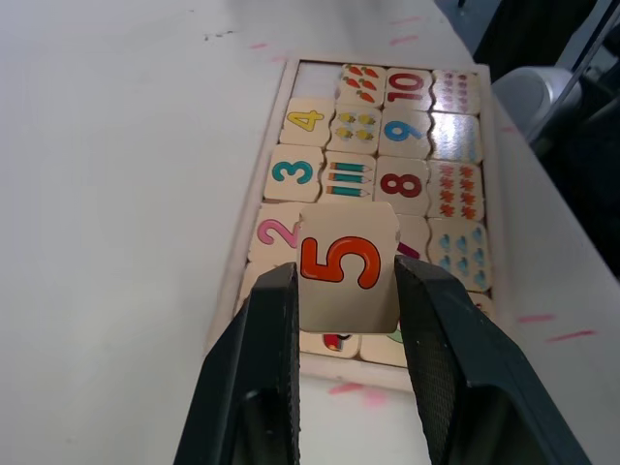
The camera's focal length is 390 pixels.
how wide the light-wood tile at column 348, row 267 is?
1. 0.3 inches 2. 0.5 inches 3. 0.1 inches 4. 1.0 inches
4.
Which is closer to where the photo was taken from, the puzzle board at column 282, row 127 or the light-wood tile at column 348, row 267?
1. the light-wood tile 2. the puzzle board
1.
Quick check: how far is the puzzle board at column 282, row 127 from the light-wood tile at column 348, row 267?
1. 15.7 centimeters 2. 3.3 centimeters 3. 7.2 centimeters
1.
